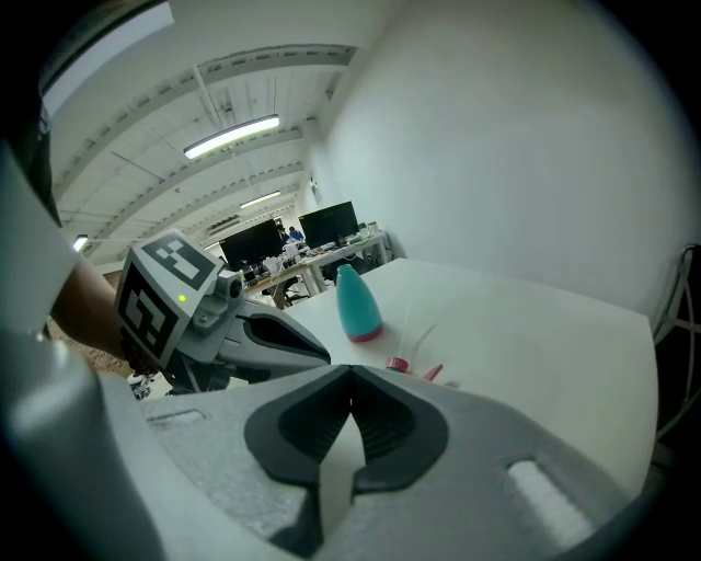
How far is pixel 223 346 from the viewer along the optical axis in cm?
10.8

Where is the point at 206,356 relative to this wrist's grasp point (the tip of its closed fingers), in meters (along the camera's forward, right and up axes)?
(-0.016, -0.096, -0.001)

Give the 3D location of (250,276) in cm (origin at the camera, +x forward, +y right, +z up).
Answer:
(130.8, -87.4, 3.9)

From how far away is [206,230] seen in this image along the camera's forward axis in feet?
11.859

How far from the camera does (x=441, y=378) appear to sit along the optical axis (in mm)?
185

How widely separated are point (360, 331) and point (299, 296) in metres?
2.421

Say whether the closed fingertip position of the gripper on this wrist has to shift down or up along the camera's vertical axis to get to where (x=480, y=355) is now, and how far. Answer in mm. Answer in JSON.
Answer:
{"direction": "down", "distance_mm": 52}

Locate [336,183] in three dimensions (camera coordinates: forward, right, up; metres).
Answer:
(2.301, -0.227, 1.474)

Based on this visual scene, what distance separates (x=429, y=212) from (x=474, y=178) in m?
0.442

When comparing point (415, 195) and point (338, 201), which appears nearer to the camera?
point (415, 195)

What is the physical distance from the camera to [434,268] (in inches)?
19.67

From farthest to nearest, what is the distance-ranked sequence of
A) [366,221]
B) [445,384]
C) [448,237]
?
[366,221] > [448,237] > [445,384]

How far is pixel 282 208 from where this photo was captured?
4317 millimetres

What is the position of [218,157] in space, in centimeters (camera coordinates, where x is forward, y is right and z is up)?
(175.9, -200.8, 187.0)

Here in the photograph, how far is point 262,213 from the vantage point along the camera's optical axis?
4112mm

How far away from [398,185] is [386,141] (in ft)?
1.341

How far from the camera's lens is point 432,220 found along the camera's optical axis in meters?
1.203

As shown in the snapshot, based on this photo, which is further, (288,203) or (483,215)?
(288,203)

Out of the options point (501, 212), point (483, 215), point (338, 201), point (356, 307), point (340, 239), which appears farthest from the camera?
point (338, 201)

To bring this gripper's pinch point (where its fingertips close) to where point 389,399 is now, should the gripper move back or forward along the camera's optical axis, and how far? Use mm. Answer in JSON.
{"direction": "back", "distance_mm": 35}

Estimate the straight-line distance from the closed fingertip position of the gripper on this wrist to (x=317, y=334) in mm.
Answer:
278

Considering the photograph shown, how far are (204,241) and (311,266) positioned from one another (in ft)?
14.731

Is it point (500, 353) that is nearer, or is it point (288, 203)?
point (500, 353)

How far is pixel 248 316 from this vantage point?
156 millimetres

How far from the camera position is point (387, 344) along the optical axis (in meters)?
0.277

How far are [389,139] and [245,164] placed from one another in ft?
9.515

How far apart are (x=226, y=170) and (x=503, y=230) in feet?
13.142
